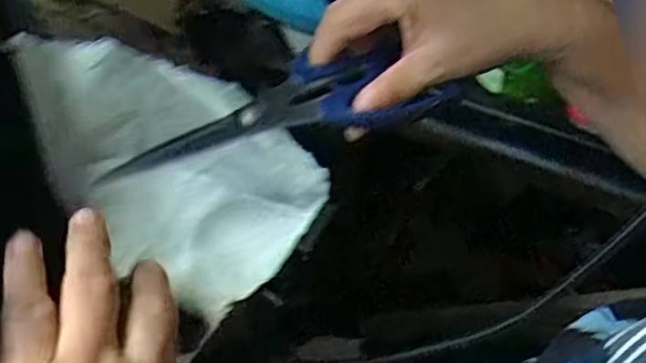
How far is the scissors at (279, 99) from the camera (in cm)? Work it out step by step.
Edge pixels: (99, 177), (458, 94)
Physical size across the line of sight ≈ 18.3 cm
Apparent size = √((458 - 99)² + (177 - 94)²) = 368 px
Focal length ≈ 670 px
Distance from the camera = focal length × physical size / apparent size = 670 × 18.3 / 368 = 33.3 cm
